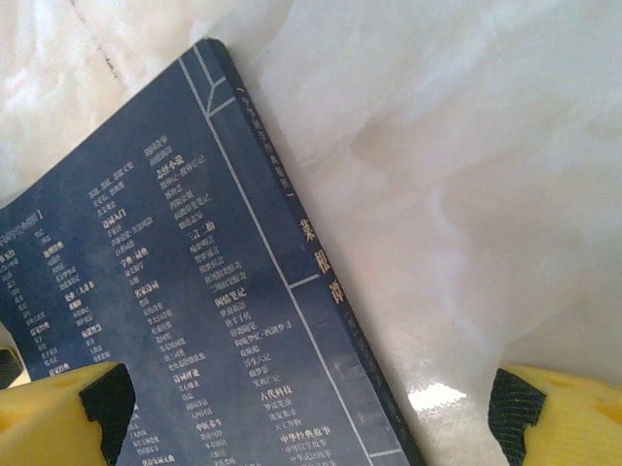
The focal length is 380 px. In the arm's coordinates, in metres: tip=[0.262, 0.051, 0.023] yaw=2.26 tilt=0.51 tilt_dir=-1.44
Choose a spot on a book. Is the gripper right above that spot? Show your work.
Book: pixel (194, 291)
Spot straight below the gripper: (321, 371)
Offset right in the picture ≈ -0.039 m
Offset up in the picture ≈ 0.016 m
Picture right, in the arm's axes = (cos(yaw), sin(yaw)) = (cos(2.26), sin(2.26)) = (-0.636, 0.772)
Picture up, in the arm's axes = (-sin(yaw), cos(yaw)) = (-0.772, -0.636)
Move = offset right * picture right + offset up * picture up = -0.039 * (-0.636, 0.772) + 0.016 * (-0.772, -0.636) = (0.012, -0.040) m
Target = tip + move = (0.262, 0.051) + (0.012, -0.040) = (0.274, 0.011) m
Length of the move = sqrt(0.012^2 + (-0.040)^2) = 0.042 m
Lined up (within 0.02 m)? 0.042 >= 0.02, so no
